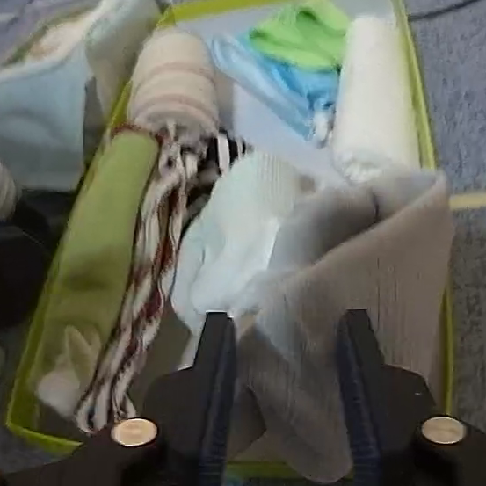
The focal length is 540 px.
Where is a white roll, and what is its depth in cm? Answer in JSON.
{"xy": [373, 135], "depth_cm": 20.9}
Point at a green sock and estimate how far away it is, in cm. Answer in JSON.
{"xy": [305, 36], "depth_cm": 28.0}
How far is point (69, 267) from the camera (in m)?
0.18
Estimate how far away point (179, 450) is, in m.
0.08
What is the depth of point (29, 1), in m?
0.56
